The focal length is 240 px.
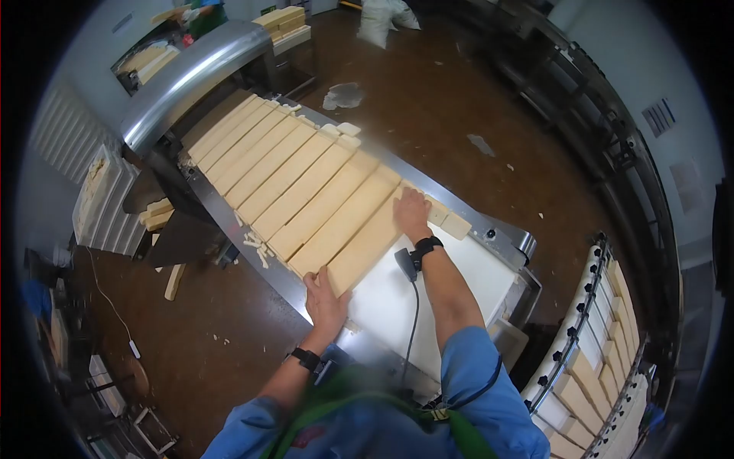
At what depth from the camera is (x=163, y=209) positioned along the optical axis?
1062 mm

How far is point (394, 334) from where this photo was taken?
1.785 ft

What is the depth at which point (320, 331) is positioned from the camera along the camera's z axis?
45.4cm

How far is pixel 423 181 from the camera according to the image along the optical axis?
0.68m

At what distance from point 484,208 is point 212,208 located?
72.63 inches

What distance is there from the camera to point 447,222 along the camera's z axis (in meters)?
0.64

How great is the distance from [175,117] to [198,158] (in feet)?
0.65

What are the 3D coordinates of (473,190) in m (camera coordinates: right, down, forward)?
(0.816, -0.386, 1.808)

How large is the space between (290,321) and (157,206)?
1244mm

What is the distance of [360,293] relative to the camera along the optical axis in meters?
0.60

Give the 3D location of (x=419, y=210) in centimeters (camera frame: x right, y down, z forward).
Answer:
(10.8, -6.5, 56.3)

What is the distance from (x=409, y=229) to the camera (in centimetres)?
52.4

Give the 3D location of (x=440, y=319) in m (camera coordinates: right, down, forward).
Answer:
(0.115, 0.145, 0.386)

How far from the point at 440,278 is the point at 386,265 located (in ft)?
0.68

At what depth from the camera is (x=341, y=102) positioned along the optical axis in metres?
1.99

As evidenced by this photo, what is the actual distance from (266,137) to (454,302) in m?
0.74

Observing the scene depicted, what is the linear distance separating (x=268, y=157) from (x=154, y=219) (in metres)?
1.14

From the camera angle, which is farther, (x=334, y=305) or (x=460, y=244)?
(x=460, y=244)

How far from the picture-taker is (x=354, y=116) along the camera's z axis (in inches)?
74.12
